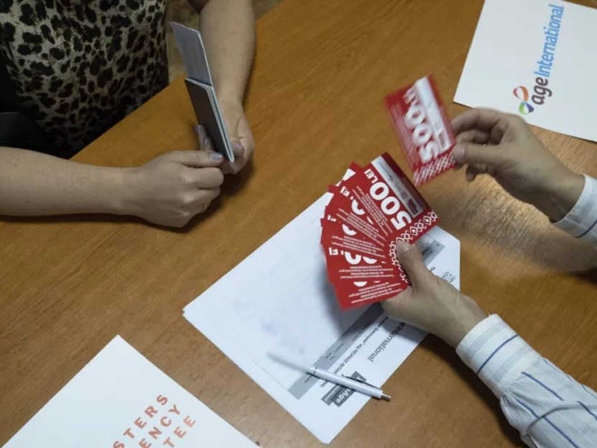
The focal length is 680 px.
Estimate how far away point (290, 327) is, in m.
0.75
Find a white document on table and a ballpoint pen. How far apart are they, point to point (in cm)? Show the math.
White document on table: pixel (309, 324), depth ≈ 75.4 cm
Ballpoint pen: pixel (334, 378), depth ≈ 72.2 cm
Gap in the image plane ≈ 6.0 cm
Depth gap = 75.4 − 72.2 = 3.2 cm
Straight-line distance = √(gap in the image plane² + depth gap²) = √(6.0² + 3.2²) = 6.8 cm
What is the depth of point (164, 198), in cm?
77.3
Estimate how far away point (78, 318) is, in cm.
74.3
